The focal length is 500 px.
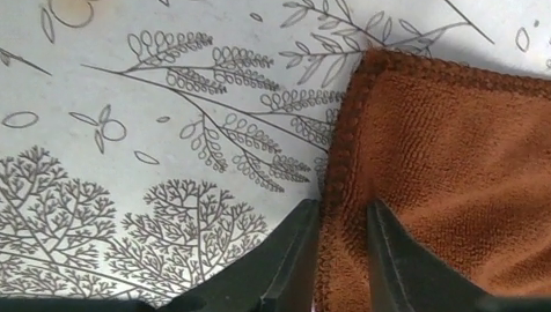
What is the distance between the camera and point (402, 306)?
2.81 inches

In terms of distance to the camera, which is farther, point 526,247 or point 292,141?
point 526,247

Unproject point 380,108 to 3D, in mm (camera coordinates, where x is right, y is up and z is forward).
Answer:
(29, 13, 136)

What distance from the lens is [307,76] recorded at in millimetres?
130

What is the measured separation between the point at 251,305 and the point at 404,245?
41 millimetres

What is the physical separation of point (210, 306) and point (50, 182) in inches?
3.05

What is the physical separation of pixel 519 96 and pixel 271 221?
8.3 centimetres

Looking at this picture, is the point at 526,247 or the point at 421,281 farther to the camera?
the point at 526,247

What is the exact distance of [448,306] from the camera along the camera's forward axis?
0.071 meters

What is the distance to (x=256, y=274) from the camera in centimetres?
9.1

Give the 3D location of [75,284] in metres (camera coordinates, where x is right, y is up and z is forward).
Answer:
(-0.056, -0.036, 0.151)

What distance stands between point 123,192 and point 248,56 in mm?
50

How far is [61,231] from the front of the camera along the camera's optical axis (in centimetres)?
14.2

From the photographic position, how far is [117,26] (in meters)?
0.118

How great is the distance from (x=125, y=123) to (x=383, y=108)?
2.65 inches

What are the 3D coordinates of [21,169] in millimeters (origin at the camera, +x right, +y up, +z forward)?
(-61, -3, 132)

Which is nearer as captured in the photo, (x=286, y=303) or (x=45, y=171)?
(x=286, y=303)

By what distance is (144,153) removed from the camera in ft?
0.440

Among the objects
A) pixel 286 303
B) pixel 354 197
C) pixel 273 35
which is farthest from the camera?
pixel 354 197

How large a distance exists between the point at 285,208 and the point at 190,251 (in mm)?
30

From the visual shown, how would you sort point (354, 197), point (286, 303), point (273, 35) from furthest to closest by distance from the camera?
point (354, 197) > point (273, 35) > point (286, 303)

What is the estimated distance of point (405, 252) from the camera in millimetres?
98

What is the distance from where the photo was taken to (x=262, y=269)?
0.306 ft
